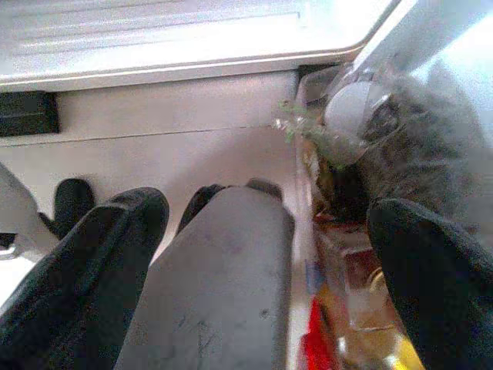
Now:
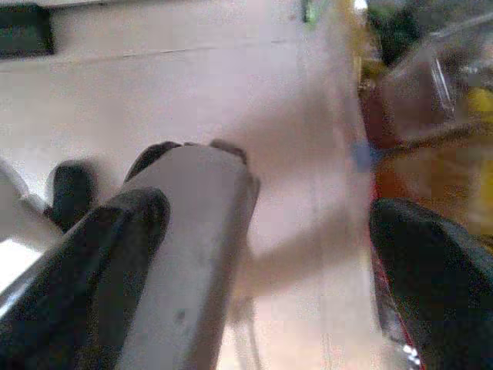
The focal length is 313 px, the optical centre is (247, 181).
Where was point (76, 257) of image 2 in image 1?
on the gripper
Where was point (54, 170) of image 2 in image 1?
[56, 189]
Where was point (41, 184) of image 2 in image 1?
[46, 201]
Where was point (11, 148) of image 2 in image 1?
[20, 169]
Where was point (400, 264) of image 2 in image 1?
on the gripper
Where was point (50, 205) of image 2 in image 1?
[53, 220]
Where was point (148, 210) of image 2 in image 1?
on the gripper
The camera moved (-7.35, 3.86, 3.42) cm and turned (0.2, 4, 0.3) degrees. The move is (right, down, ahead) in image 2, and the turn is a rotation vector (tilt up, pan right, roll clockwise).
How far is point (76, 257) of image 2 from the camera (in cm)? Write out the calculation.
In image 1: it moves with the camera, so can't triangulate
Depth ≈ 6.1 cm
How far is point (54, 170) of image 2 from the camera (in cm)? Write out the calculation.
In image 1: (56, 189)
Lens distortion: small
Without the rotation = (56, 189) rotated by (-0.2, -4, -0.3) degrees = (25, 192)
Shift in x = 25 - 54 = -29 px
Pixels from centre = 25 - 247 = -222 px
Depth = (focal length · move right - pixels from centre · move ahead) / shift = (313 · (-7.35) - (-222) · 3.42) / (-29) = (-2300.55 - (-759.24)) / (-29) = -1541.31 / (-29) = 53.1 cm
